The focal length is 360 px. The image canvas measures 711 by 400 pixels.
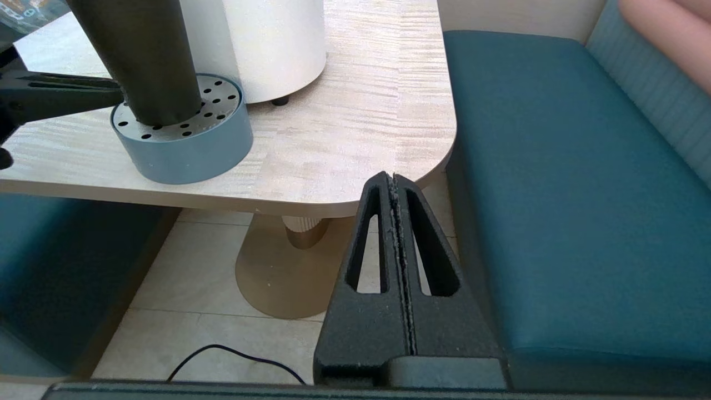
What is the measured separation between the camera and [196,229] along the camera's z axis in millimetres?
1215

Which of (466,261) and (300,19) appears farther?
(466,261)

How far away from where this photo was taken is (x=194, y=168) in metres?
0.324

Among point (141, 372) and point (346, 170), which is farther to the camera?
point (141, 372)

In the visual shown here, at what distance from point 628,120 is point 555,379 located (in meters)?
0.711

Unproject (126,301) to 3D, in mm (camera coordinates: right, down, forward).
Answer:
(-646, 287, 995)

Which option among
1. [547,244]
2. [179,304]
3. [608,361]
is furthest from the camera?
[179,304]

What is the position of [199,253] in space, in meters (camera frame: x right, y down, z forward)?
(-0.506, 0.173, 1.150)

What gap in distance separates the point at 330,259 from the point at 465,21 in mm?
1013

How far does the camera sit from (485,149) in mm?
856

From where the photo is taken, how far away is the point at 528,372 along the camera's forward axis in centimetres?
59.4

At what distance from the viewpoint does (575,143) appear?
2.834 ft

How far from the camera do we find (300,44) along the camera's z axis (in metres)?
0.395

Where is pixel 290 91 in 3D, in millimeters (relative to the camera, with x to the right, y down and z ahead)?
(-77, -127, 420)

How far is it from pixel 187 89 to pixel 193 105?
0.62 inches

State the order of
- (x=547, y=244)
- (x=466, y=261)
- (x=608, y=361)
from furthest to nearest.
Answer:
(x=466, y=261) → (x=547, y=244) → (x=608, y=361)

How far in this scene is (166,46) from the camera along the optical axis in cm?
28.6

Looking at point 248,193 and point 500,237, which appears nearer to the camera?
point 248,193

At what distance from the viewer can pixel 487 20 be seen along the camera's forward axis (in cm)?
133.1

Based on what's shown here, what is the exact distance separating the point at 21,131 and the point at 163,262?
2.653ft

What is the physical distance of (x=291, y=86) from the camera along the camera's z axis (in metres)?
0.417

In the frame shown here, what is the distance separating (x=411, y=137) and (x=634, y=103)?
1029 millimetres

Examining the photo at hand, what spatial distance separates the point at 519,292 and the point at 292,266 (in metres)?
0.693
